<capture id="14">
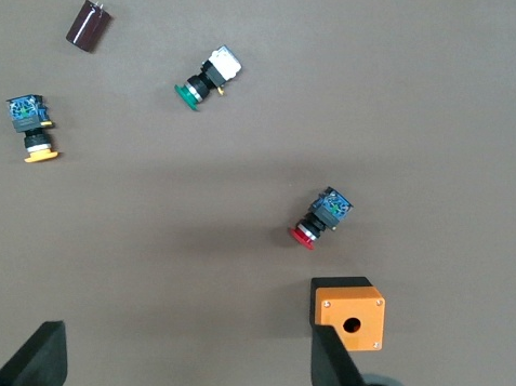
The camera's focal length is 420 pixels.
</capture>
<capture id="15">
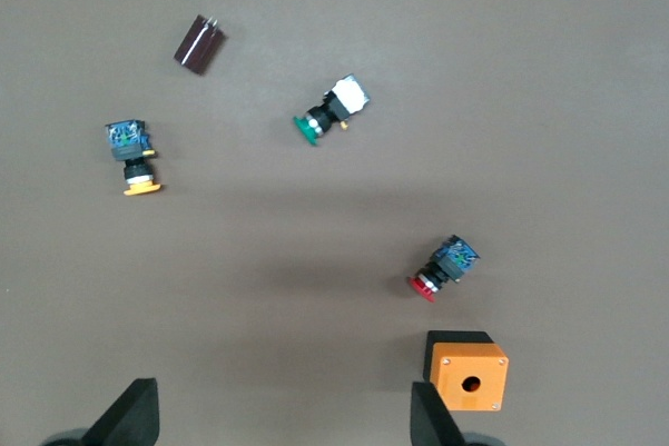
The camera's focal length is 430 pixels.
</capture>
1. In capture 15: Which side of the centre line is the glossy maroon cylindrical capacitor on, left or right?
left
